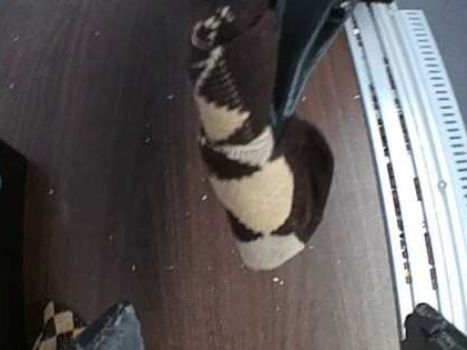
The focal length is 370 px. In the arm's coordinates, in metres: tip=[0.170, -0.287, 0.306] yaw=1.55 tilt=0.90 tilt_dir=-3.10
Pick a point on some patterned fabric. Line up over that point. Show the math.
Patterned fabric: at (63, 325)
Where the gripper would land: (295, 315)
Offset right in the image ≈ -0.261 m
Offset up in the image ≈ -0.034 m
Image right, in the arm's axes = (cos(yaw), sin(yaw)) = (cos(1.55), sin(1.55)) = (0.021, 1.000)
Image up, in the arm's axes = (-sin(yaw), cos(yaw)) = (-1.000, 0.021)
Move = offset right × image right + offset up × image up = -0.261 × (0.021, 1.000) + (-0.034) × (-1.000, 0.021) = (0.029, -0.262) m
Target = tip + move = (0.170, -0.287) + (0.029, -0.262) = (0.199, -0.549) m
Distance to move = √(0.029² + (-0.262)²) = 0.264 m
Lined up already (within 0.02 m)? 0.264 ≥ 0.02, so no
